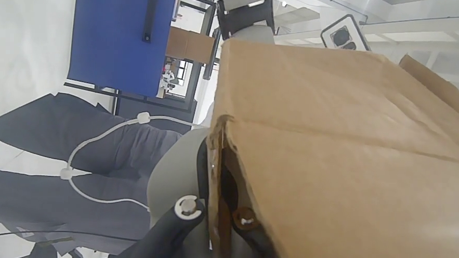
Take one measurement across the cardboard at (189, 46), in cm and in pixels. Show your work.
Physical span ≈ 8.5 cm
Edges: (186, 60), (193, 32)
Apparent span = sqrt((193 - 186)^2 + (60 - 32)^2) = 29 px
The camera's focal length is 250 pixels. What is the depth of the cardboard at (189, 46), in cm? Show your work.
Distance from the camera = focal length * physical span / apparent span = 250 * 8.5 / 29 = 73.3 cm
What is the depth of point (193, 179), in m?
0.110
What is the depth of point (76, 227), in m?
0.669
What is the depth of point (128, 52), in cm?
60.6
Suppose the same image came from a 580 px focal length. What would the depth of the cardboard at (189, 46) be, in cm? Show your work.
Distance from the camera = focal length * physical span / apparent span = 580 * 8.5 / 29 = 170.0 cm
